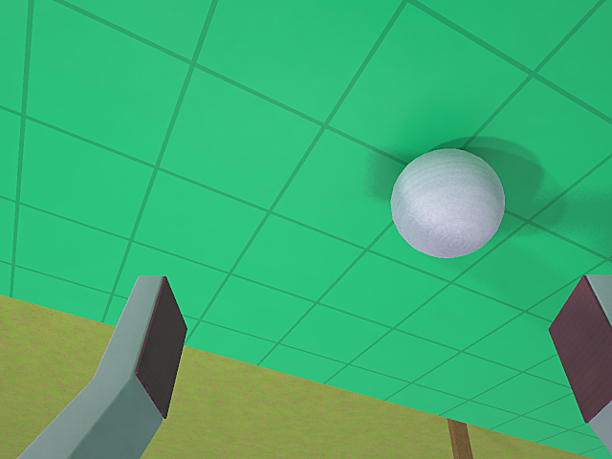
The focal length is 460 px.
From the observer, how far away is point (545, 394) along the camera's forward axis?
0.319 metres

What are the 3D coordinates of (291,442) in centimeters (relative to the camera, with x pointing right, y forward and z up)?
(-8.7, 267.1, -124.2)

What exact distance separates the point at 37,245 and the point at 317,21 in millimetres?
176

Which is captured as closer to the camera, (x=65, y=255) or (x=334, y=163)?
(x=334, y=163)

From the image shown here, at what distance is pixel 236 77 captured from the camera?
15.7 cm

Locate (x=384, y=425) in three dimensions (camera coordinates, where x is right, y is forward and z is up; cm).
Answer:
(41.9, 242.7, -103.8)

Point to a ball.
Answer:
(448, 203)

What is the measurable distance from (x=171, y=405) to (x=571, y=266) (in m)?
2.466

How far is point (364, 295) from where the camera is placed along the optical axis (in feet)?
0.802

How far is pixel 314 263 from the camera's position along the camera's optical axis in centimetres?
22.7

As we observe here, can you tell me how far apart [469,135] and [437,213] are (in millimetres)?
40

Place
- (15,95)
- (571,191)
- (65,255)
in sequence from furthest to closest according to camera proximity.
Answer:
1. (65,255)
2. (571,191)
3. (15,95)

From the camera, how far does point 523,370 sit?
296 mm

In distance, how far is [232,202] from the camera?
0.655 feet

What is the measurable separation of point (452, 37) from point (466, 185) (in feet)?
0.154

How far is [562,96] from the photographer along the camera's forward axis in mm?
157

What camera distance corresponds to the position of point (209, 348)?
0.293 m

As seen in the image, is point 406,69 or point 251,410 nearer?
point 406,69
